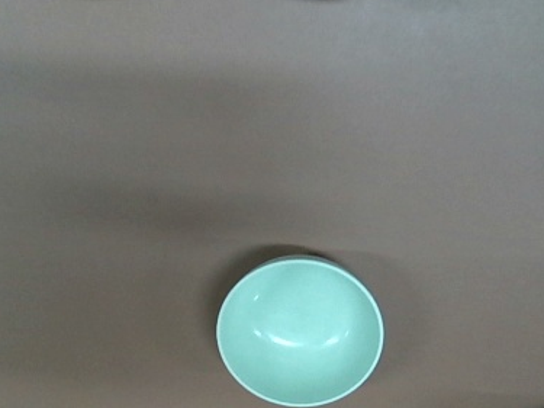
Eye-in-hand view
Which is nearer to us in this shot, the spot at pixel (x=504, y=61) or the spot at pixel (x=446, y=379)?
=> spot at pixel (x=504, y=61)
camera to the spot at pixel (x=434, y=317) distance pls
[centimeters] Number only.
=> 49.6
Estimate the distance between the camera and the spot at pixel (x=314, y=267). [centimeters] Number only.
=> 48.0
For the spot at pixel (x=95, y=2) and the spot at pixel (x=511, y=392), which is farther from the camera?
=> spot at pixel (x=511, y=392)
